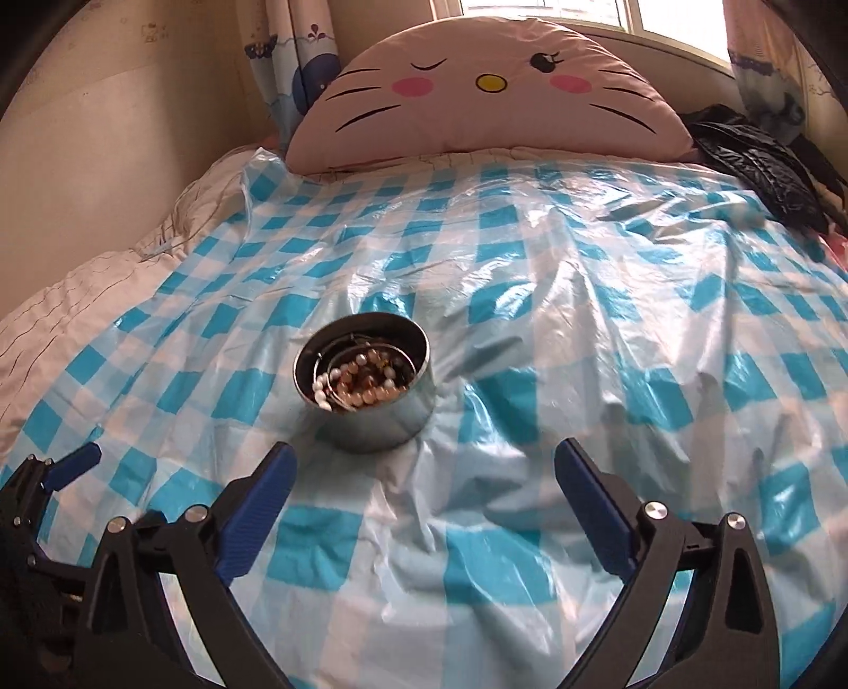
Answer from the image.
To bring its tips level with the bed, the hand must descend 3 inches.
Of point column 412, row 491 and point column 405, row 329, point column 412, row 491 is lower.
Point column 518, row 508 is 0 inches above the bed.
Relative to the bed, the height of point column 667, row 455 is 1 inch.
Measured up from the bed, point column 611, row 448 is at 1 inch.
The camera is 7 inches above the bed.
